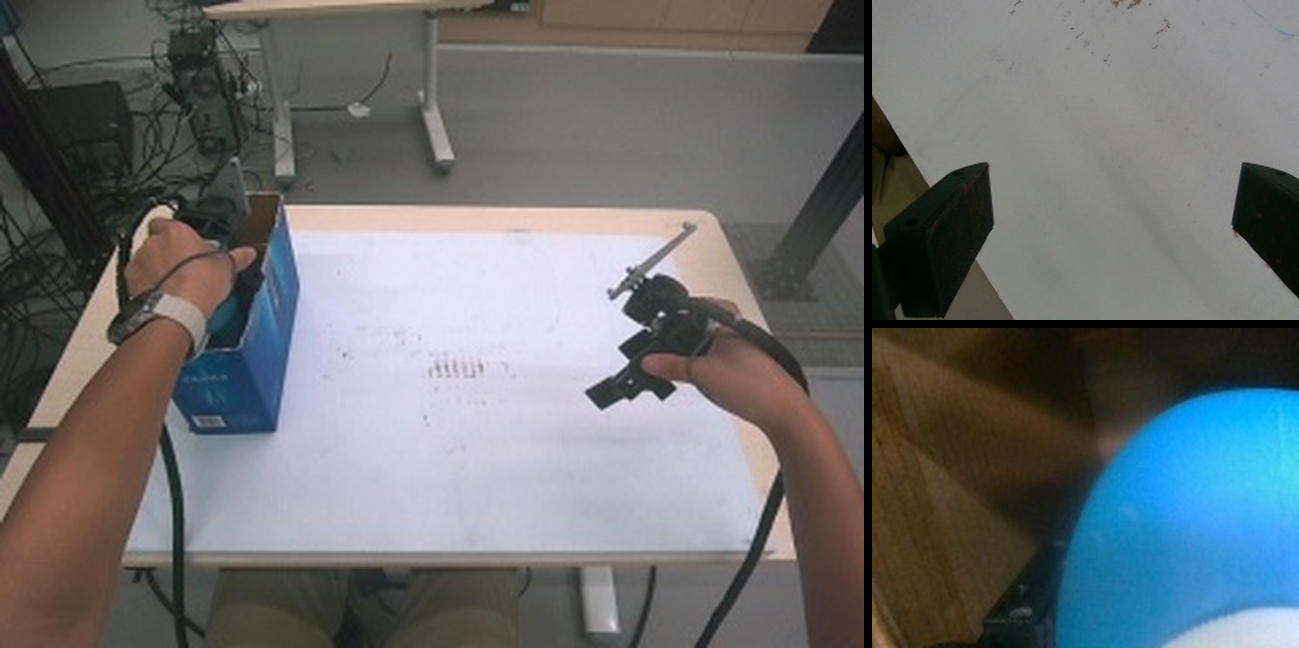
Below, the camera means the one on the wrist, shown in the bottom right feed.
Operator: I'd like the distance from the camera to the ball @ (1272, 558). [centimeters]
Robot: Around 6.3 cm
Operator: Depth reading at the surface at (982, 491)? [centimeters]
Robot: Around 11.8 cm
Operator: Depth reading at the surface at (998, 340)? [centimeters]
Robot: Around 14.3 cm
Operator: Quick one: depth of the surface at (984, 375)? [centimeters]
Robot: Around 13.1 cm
